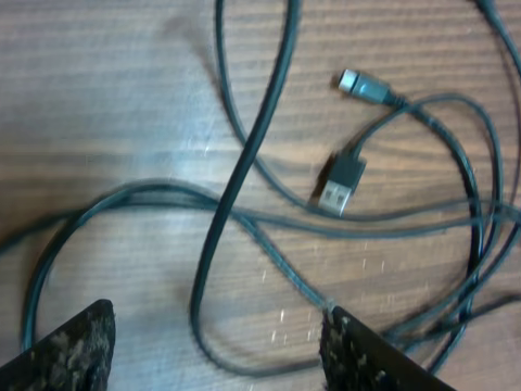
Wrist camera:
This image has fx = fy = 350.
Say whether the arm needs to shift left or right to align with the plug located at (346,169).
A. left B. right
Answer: B
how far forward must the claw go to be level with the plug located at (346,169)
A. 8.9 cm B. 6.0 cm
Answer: A
